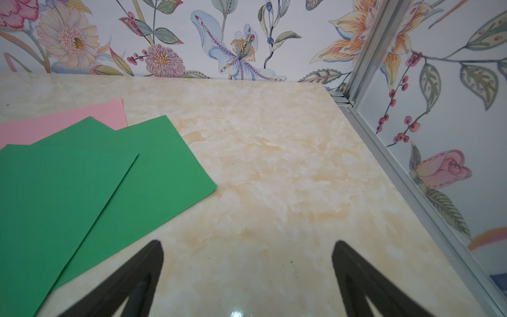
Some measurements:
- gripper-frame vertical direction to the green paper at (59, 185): Down.
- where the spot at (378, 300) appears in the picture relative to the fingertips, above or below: Below.
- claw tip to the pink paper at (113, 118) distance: 33.7 centimetres.
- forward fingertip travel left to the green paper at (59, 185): 10.9 centimetres.
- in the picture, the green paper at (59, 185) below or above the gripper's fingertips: Above.
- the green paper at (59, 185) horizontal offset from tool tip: Left: 22.9 centimetres.
